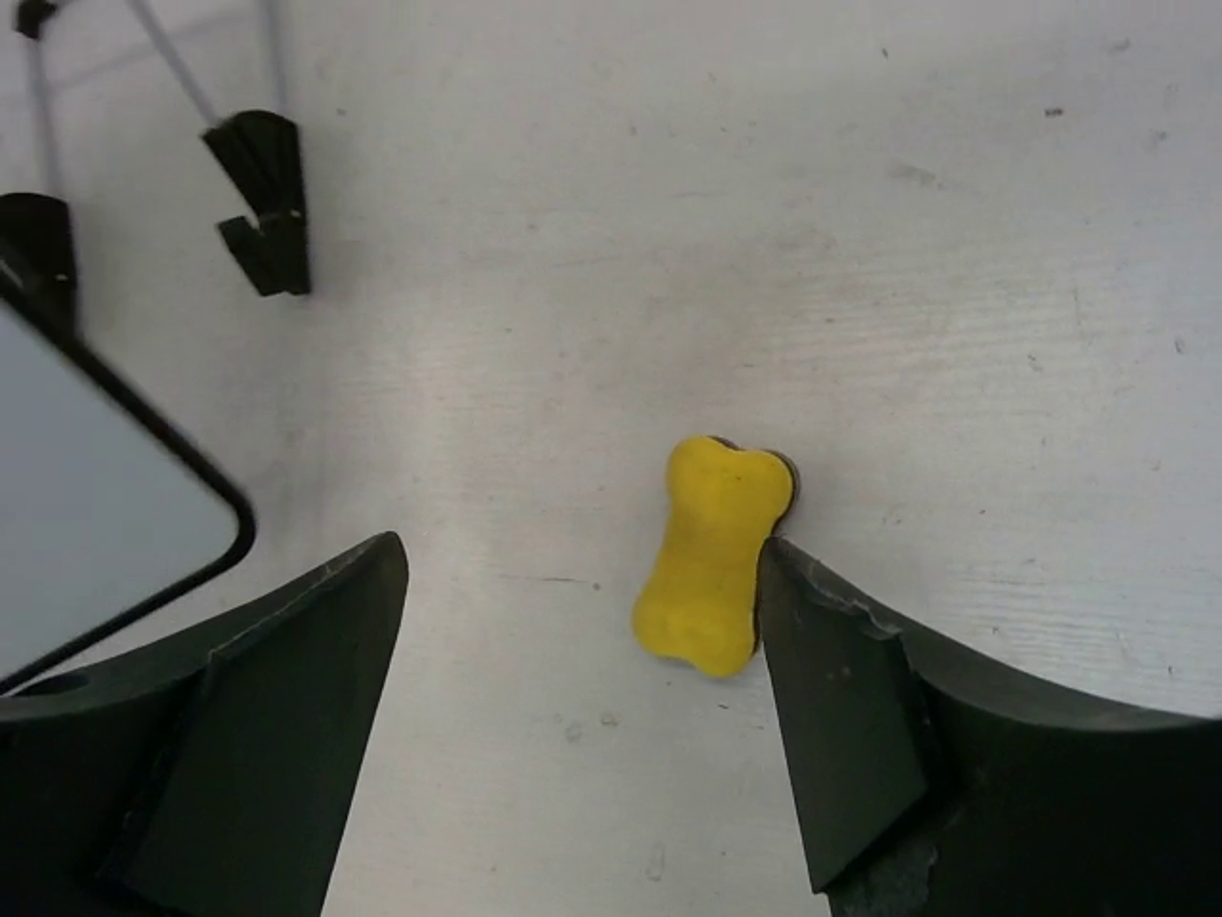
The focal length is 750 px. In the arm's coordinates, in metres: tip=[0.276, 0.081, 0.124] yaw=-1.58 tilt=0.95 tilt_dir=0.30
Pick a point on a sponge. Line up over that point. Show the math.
Sponge: pixel (711, 554)
Where the gripper would land: (703, 525)
Gap right in the image ~ 0.003 m
Gap up in the image ~ -0.009 m
Image right, in the arm's axes = (cos(yaw), sin(yaw)) = (cos(-1.58), sin(-1.58)) = (-0.009, -1.000)
Image up, in the arm's axes = (-sin(yaw), cos(yaw)) = (1.000, -0.009)
Move = gap right * image right + gap up * image up = 0.003 * (-0.009, -1.000) + (-0.009) * (1.000, -0.009) = (-0.009, -0.003) m
New position = tip + move = (0.276, 0.081) + (-0.009, -0.003) = (0.267, 0.078) m
Distance to move = sqrt((-0.009)**2 + (-0.003)**2) = 0.009 m
Lined up to begin with (within 0.02 m)? 0.009 < 0.02, so yes
